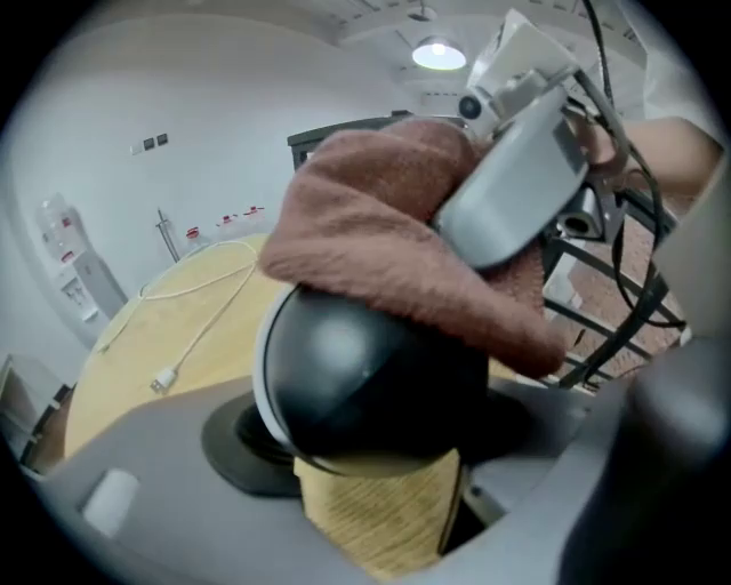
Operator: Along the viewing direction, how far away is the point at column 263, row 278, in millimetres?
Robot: ~224mm
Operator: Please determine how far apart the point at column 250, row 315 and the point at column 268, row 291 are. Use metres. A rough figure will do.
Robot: ~0.04m
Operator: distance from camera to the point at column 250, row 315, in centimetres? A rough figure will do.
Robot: ~17cm
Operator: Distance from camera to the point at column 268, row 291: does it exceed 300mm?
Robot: nope
